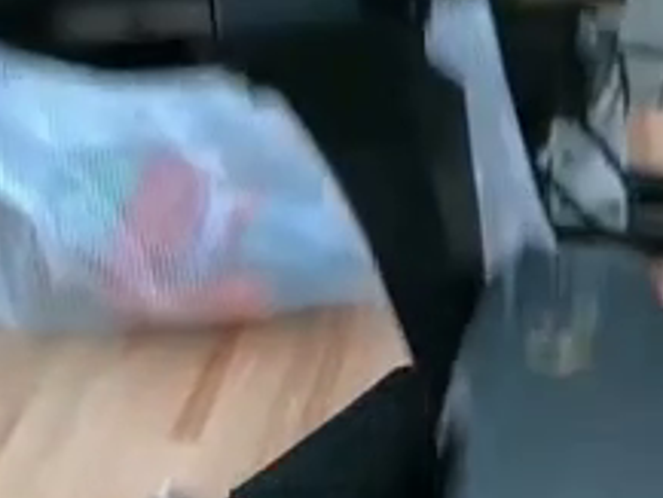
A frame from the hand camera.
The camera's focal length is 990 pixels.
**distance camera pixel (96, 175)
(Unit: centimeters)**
52.7

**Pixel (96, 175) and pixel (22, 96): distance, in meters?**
0.053

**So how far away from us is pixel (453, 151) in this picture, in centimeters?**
16.2

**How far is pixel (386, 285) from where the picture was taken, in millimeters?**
156

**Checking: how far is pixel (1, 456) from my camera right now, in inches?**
19.3

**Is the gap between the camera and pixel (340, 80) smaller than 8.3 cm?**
no

